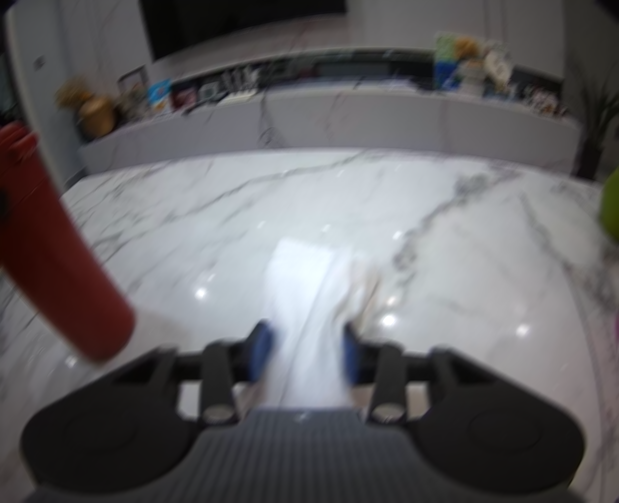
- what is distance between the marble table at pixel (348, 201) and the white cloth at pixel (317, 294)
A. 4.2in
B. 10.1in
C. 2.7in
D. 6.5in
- D
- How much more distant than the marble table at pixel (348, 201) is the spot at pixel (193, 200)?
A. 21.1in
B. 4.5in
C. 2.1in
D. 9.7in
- C
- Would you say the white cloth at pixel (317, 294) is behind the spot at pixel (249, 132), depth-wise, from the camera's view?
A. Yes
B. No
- B
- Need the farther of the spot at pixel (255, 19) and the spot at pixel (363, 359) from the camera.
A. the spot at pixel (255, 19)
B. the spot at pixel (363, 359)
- A
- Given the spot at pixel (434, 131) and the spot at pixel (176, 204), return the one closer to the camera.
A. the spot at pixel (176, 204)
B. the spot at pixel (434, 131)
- A
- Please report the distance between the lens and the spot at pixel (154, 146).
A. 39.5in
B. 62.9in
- B
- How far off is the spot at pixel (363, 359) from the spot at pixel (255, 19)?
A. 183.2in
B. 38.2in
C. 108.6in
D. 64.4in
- D
